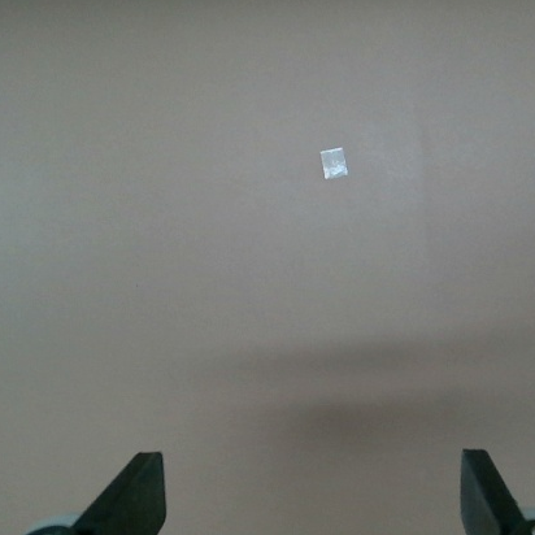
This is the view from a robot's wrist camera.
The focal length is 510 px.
Operator: Robot, is the small pale scrap under 10 inches from your finger tips?
A. No
B. Yes
Robot: A
